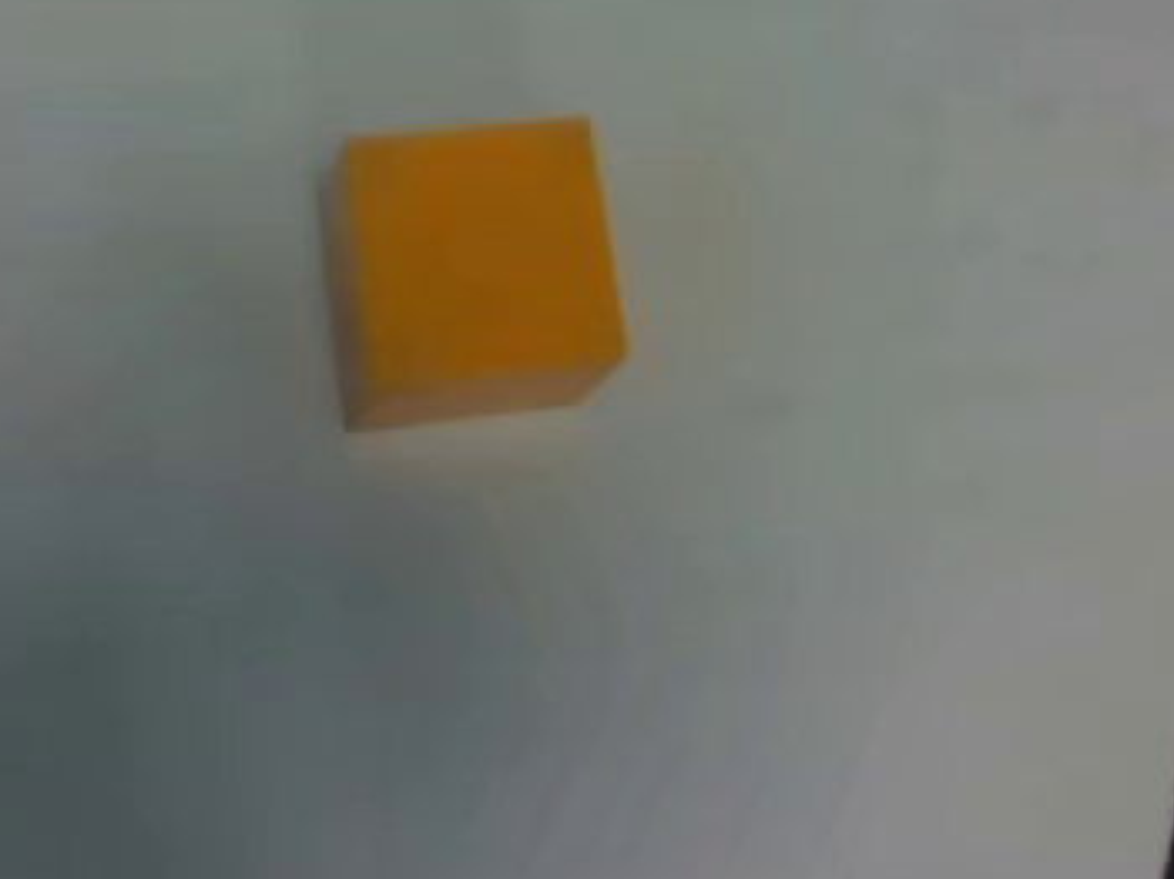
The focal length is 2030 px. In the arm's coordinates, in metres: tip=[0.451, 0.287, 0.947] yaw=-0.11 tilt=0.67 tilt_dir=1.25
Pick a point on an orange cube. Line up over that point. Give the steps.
Orange cube: pixel (474, 293)
Going straight down, the gripper lands at: (274, 744)
Gap right in the image ≈ 0.026 m
Gap up in the image ≈ 0.066 m
Image right, in the arm's axes = (cos(yaw), sin(yaw)) = (cos(-0.11), sin(-0.11)) = (0.994, -0.110)
Image up, in the arm's axes = (-sin(yaw), cos(yaw)) = (0.110, 0.994)
Move = gap right × image right + gap up × image up = 0.026 × (0.994, -0.110) + 0.066 × (0.110, 0.994) = (0.033, 0.063) m
Target = tip + move = (0.451, 0.287) + (0.033, 0.063) = (0.484, 0.350) m
Distance to move = √(0.033² + 0.063²) = 0.071 m
Lined up before moving (within 0.02 m)? 0.071 ≥ 0.02, so no
